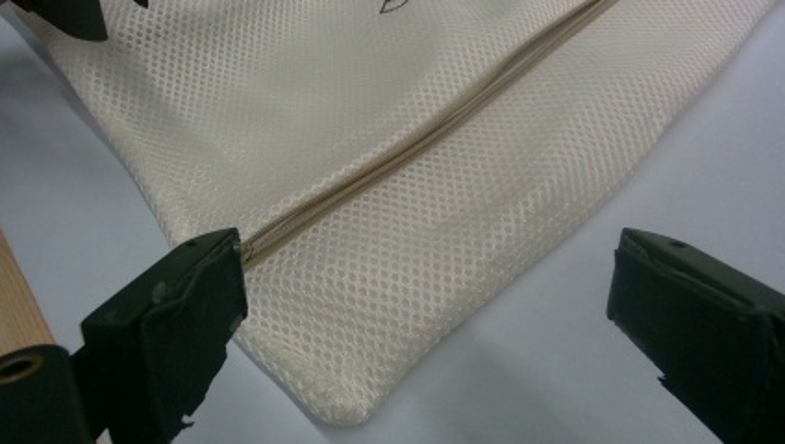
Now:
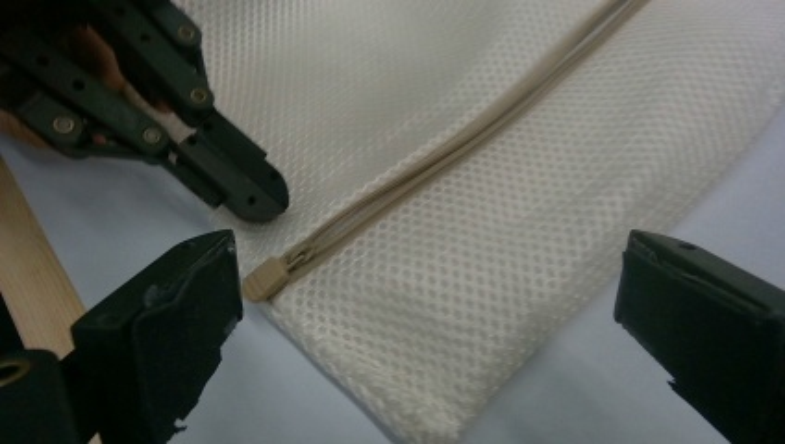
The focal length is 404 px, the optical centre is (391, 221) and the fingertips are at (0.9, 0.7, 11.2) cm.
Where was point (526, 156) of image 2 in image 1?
[447, 171]
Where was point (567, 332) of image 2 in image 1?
[476, 322]
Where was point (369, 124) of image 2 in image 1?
[312, 142]
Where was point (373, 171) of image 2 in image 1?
[310, 181]
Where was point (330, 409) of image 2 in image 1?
[257, 393]
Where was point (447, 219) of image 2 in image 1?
[371, 224]
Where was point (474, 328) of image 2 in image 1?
[387, 318]
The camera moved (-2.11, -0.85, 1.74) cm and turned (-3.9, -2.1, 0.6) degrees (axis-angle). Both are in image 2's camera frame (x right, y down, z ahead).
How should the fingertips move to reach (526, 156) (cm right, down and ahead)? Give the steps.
Same point in image 1: (447, 171)
Lens distortion: small
Corrected for the turn = (447, 171) rotated by (3.9, 2.1, -0.6) degrees = (462, 142)
Shift in x = 462 - 526 = -64 px
Pixels from centre = 462 - 391 = 71 px
Depth = (focal length · move right - pixels from centre · move ahead) / shift = (404 · (-2.11) - 71 · 1.74) / (-64) = (-852.44 - 123.54) / (-64) = -975.98 / (-64) = 15.2 cm
Right of the camera = (x - centre x) · depth / focal length = (526 - 391) · 15.2 / 404 = 5.1 cm
Down from the camera = (y - centre y) · depth / focal length = (156 - 221) · 15.2 / 404 = -2.4 cm
Offset = (right, down, depth) - fingertips = (5.1, -2.4, 15.2) - (0.9, 0.7, 11.2) = (4.2, -3.1, 4.0) cm
Would closing now pinch that exact spot? no
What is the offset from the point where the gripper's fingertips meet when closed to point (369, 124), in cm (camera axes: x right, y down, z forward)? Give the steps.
Same point in image 1: (312, 142)
Lens distortion: small
Corrected for the turn = (312, 142) rotated by (3.9, 2.1, -0.6) degrees = (325, 114)
Shift in x = 325 - 369 = -44 px
Pixels from centre = 325 - 391 = -66 px
Depth = (focal length · move right - pixels from centre · move ahead) / shift = (404 · (-2.11) - (-66) · 1.74) / (-44) = (-852.44 - (-114.84)) / (-44) = -737.6 / (-44) = 16.8 cm
Right of the camera = (x - centre x) · depth / focal length = (369 - 391) · 16.8 / 404 = -0.9 cm
Down from the camera = (y - centre y) · depth / focal length = (124 - 221) · 16.8 / 404 = -4.0 cm
Offset = (right, down, depth) - fingertips = (-0.9, -4.0, 16.8) - (0.9, 0.7, 11.2) = (-1.8, -4.7, 5.6) cm
Would closing now pinch that exact spot? no
